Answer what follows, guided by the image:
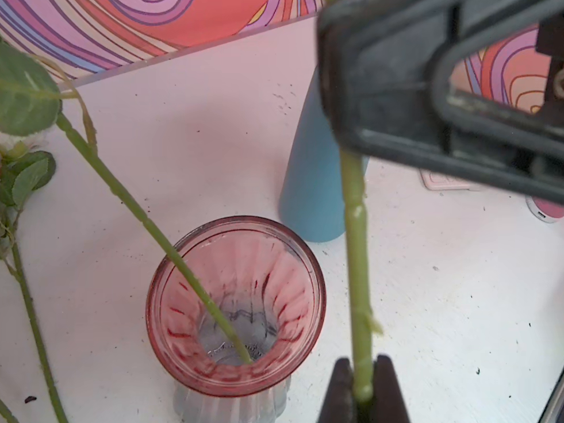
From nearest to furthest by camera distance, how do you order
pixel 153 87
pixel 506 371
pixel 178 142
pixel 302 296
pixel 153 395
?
pixel 302 296, pixel 153 395, pixel 506 371, pixel 178 142, pixel 153 87

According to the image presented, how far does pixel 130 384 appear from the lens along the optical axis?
41.0cm

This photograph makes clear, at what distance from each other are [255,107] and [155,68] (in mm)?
173

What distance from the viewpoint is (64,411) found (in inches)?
15.63

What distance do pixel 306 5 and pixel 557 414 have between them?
0.80 metres

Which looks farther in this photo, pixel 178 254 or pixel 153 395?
pixel 153 395

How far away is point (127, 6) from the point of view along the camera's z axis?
24.14 inches

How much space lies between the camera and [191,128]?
58.7 cm

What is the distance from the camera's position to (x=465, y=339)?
0.45 m

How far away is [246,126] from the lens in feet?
1.98

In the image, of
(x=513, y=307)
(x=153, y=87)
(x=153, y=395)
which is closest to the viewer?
(x=153, y=395)

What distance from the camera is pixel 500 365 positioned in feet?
1.43

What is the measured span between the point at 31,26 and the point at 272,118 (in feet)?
1.09

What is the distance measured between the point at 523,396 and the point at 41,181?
605mm

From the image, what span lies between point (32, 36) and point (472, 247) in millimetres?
666

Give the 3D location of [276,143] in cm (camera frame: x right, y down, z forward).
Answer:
(-0.5, -9.8, 58.9)

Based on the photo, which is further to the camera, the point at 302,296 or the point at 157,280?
the point at 302,296

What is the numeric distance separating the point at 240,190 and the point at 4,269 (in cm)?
24.9

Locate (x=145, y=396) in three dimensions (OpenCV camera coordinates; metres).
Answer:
(-0.119, 0.156, 0.405)

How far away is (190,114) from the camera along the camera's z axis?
60.2 cm

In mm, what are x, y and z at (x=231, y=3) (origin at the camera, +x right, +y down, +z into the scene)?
(-89, -364, 707)

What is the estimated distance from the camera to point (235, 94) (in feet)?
2.09
